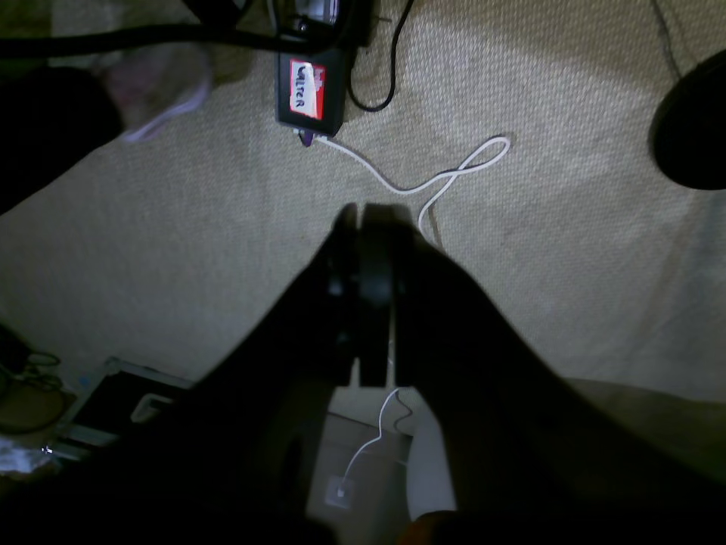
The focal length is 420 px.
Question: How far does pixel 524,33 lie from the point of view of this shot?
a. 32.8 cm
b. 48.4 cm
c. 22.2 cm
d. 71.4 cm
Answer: a

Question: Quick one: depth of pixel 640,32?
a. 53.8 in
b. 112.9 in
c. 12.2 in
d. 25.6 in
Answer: c

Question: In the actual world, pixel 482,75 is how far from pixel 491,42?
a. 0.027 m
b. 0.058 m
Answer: a

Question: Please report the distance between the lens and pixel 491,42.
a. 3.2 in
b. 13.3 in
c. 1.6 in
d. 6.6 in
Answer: b

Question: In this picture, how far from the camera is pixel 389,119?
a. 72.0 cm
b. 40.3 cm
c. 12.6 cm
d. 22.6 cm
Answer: b

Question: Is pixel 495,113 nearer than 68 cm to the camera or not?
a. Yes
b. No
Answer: a

